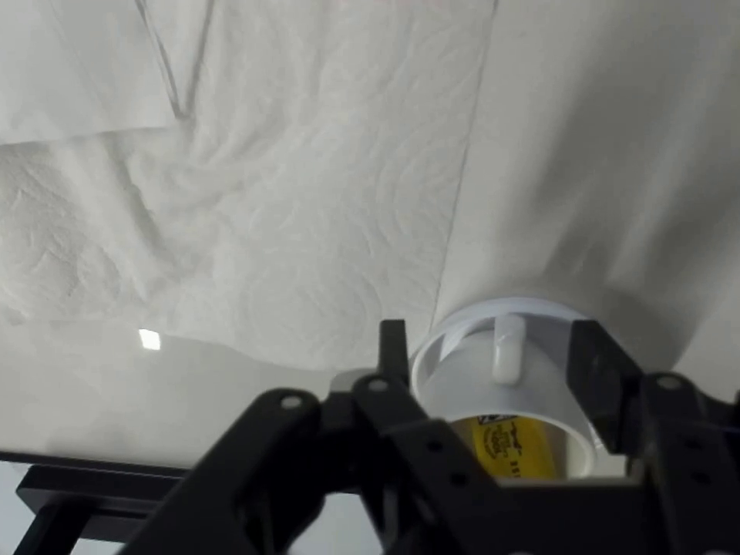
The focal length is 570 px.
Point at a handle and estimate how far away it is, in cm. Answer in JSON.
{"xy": [507, 350], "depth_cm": 17.9}
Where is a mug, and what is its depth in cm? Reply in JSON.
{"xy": [496, 397], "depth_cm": 17.8}
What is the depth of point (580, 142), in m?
0.168
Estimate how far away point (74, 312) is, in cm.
23.9
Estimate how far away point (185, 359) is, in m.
0.258
